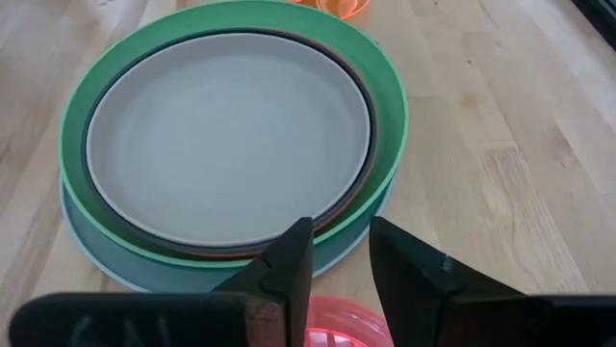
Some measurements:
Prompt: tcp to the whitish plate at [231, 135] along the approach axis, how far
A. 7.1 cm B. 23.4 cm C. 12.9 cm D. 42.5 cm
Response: C

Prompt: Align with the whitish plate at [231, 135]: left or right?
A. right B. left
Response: B

